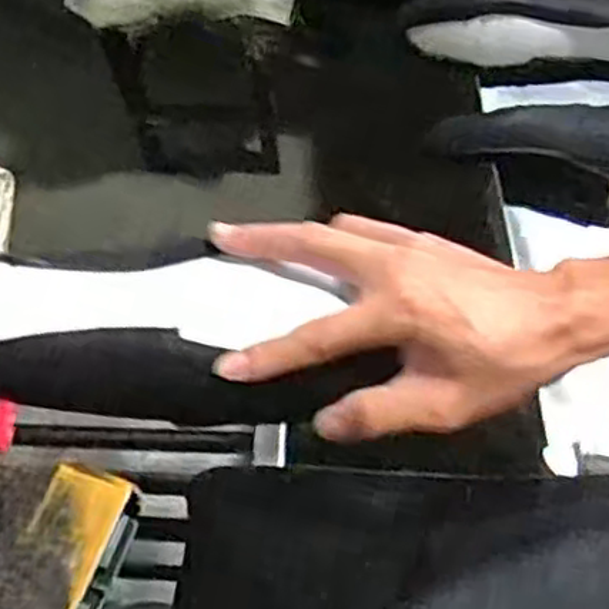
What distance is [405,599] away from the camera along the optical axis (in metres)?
0.621

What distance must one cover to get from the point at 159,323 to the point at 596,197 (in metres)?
0.517

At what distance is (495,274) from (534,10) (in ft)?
1.650

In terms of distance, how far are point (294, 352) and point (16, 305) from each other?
0.502ft

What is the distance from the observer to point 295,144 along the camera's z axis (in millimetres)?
1669

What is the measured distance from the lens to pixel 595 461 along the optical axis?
72.6 centimetres

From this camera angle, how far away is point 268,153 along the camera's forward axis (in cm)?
169.2

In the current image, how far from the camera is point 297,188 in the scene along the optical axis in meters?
1.735

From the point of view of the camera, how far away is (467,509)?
63.7 centimetres

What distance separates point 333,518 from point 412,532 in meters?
0.060

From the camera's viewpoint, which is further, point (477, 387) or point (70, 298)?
point (70, 298)

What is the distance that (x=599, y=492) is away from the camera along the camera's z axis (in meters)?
0.624

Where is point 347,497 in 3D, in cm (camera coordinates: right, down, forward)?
(3.2, 13.8, 66.3)

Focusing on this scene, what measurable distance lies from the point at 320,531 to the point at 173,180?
3.730 ft

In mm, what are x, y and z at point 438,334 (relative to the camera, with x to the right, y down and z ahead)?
(62, 13, 411)

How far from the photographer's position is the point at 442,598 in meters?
0.613

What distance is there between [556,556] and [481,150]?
0.365 m

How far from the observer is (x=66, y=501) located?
104.6 centimetres

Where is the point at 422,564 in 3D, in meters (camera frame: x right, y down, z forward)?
(0.082, 0.176, 0.629)
